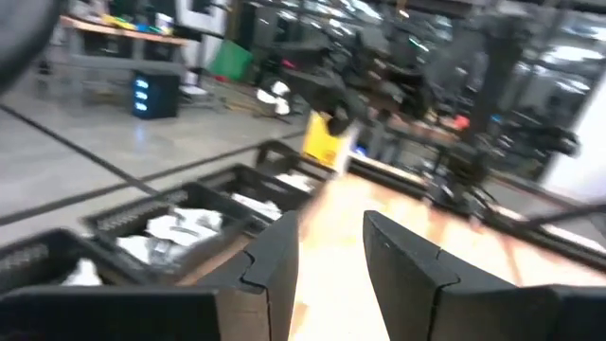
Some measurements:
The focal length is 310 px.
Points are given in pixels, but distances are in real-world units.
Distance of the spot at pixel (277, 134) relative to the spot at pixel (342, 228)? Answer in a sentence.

Taking depth into account, the spot at pixel (342, 228) and the spot at pixel (277, 134) are 337.9 centimeters apart.

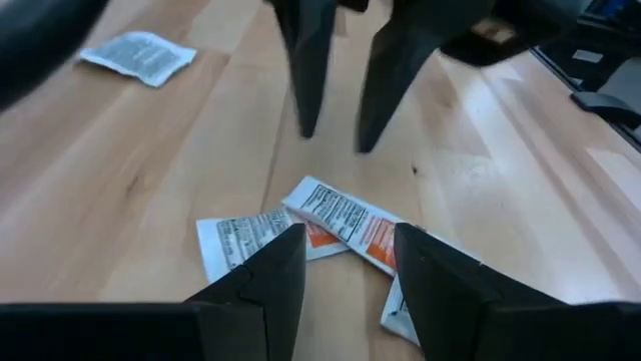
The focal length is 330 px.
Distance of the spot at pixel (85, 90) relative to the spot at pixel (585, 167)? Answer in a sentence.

Taking depth into account, the spot at pixel (585, 167) and the spot at pixel (85, 90) are 31.2 centimeters apart.

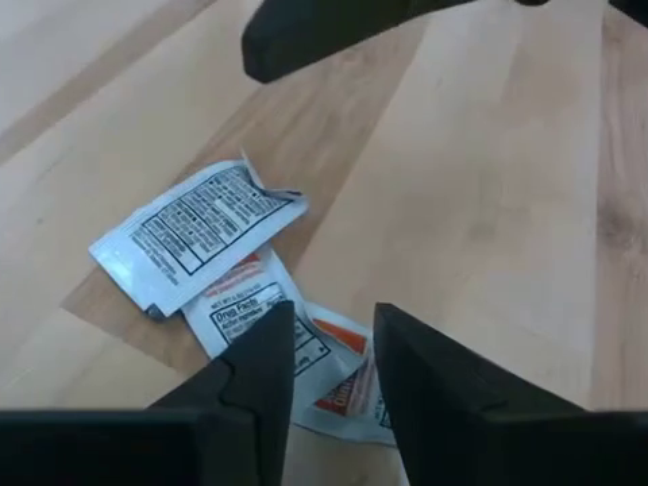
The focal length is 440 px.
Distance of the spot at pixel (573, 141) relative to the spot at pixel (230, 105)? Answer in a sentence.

Taking depth into account, the spot at pixel (230, 105) and the spot at pixel (573, 141) are 14.1 centimeters apart.

